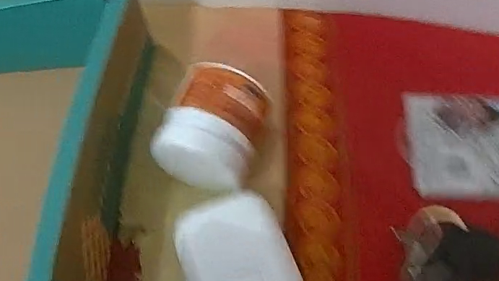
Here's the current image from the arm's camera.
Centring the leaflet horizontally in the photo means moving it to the left.
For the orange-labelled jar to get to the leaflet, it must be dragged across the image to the right.
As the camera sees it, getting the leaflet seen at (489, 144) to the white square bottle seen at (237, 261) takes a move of 123 mm left, 48 mm down and 25 mm back.
